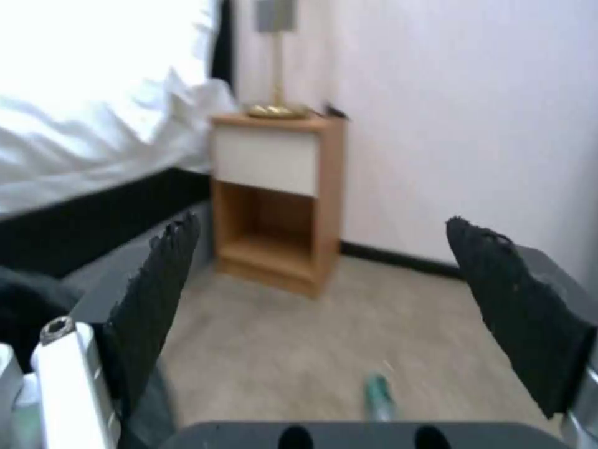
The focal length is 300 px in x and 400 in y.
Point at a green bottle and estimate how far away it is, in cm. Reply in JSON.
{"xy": [379, 394], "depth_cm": 65.1}
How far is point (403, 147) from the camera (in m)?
1.132
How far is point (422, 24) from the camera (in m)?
1.030
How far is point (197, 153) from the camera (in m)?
1.039
